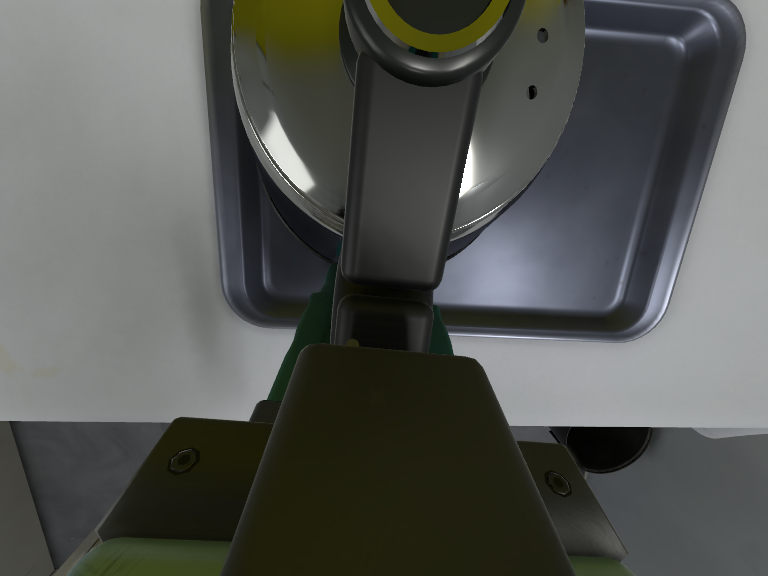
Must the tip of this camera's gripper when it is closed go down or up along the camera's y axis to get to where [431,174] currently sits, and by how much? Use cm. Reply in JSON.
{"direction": "up", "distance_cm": 1.7}

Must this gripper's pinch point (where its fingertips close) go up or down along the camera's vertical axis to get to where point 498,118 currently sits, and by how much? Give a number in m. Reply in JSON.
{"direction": "up", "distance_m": 0.036}

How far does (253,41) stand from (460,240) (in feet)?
0.254

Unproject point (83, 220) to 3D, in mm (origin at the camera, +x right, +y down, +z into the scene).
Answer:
(-223, -50, 222)

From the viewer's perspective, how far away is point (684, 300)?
255mm

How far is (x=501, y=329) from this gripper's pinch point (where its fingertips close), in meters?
0.126

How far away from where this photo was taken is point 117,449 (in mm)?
1146

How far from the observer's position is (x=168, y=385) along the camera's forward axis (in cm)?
25.6

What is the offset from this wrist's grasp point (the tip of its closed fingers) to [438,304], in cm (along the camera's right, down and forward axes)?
(5.0, 1.9, 7.8)

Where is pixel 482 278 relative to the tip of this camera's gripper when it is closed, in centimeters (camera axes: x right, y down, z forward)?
(8.5, -0.3, 7.4)

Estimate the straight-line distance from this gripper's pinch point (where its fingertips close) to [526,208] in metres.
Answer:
0.141

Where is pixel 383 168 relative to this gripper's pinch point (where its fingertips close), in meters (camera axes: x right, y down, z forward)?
(0.005, -0.018, -0.110)

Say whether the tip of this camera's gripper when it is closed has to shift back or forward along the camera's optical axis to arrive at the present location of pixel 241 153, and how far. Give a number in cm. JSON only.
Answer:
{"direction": "forward", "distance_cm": 3.5}

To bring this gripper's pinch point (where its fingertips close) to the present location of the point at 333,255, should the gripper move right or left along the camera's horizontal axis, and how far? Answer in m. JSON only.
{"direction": "left", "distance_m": 0.020}

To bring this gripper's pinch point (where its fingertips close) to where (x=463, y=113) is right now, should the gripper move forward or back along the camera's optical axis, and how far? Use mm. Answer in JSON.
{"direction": "back", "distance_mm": 113}

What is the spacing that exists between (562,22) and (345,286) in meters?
0.082

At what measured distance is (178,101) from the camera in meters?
0.206

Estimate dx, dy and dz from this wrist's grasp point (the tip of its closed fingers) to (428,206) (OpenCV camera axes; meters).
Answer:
(0.014, -0.012, -0.107)

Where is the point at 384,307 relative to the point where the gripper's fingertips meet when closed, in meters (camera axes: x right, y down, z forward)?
(0.005, 0.010, -0.098)

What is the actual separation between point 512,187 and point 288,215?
90 mm
